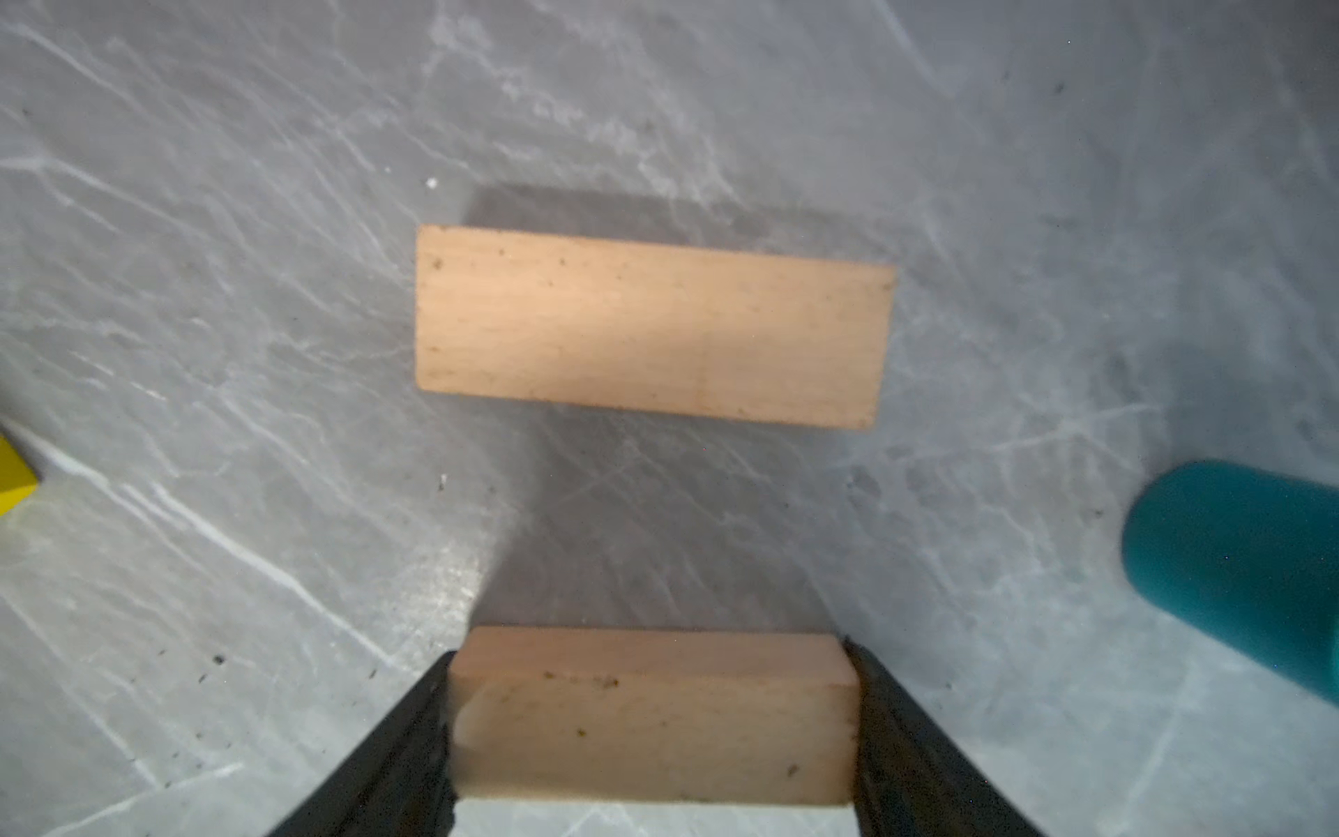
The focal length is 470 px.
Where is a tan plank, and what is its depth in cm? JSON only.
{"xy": [551, 318], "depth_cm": 7.4}
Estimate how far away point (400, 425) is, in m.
0.09
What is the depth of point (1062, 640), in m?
0.10
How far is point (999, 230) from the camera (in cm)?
8.5
